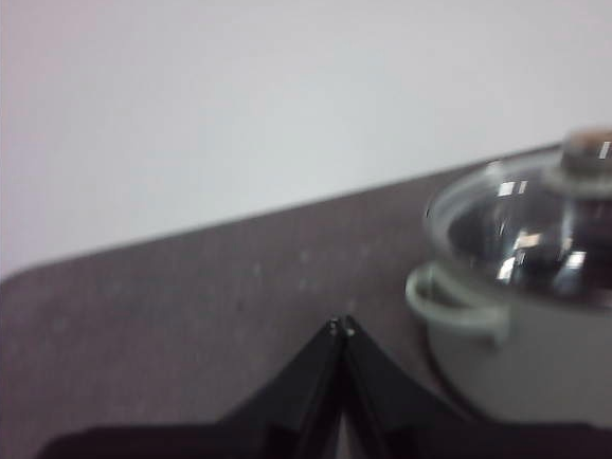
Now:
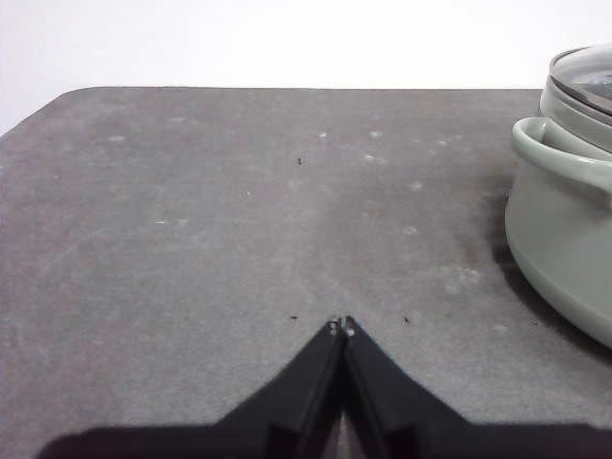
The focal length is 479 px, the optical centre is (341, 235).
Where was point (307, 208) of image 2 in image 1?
[256, 360]
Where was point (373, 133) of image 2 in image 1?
[302, 257]
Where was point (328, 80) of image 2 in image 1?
[252, 207]
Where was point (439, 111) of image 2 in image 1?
[357, 217]
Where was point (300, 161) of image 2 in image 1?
[241, 306]
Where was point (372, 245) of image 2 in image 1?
hidden
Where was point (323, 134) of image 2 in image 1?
[257, 269]
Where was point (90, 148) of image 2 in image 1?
[36, 344]
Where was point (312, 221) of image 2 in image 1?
[264, 373]
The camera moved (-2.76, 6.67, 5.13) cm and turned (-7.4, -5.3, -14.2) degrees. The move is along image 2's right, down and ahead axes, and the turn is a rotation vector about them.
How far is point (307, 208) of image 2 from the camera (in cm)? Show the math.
In image 1: (256, 360)
Lens distortion: small
Without the rotation = (256, 360) rotated by (7.4, 5.3, 14.2) degrees = (283, 277)
Parallax in y = 277 - 208 = 69 px
Pixels from centre = 277 - 235 = 42 px
Depth = (focal length × move down - pixels from centre × move ahead) / parallax = (479 × 6.67 - 42 × 5.13) / 69 = (3194.93 - 215.46) / 69 = 2979.47 / 69 = 43.2 cm
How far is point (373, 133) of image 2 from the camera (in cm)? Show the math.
In image 1: (302, 257)
Lens distortion: small
Without the rotation = (302, 257) rotated by (7.4, 5.3, 14.2) degrees = (349, 191)
Parallax in y = 191 - 133 = 58 px
Pixels from centre = 191 - 235 = -44 px
Depth = (focal length × move down - pixels from centre × move ahead) / parallax = (479 × 6.67 - (-44) × 5.13) / 58 = (3194.93 - (-225.72)) / 58 = 3420.65 / 58 = 59.0 cm
